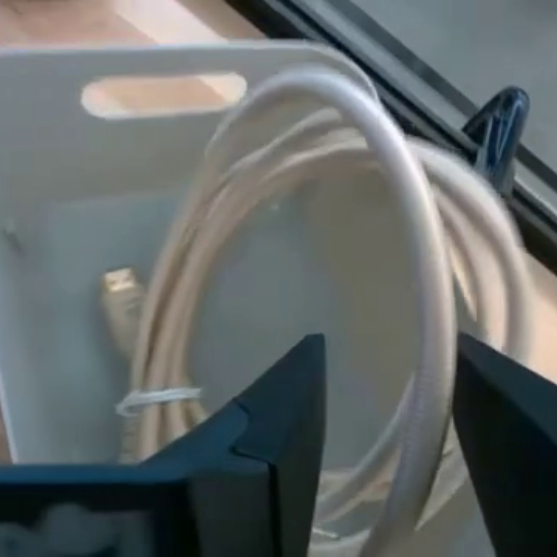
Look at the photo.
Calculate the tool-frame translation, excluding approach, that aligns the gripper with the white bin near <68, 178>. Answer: To line the gripper up with the white bin near <68, 178> in its own frame, it should move 0.118 metres left and 0.023 metres up.
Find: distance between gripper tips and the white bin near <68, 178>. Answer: The distance from the fingertips to the white bin near <68, 178> is 0.154 metres.
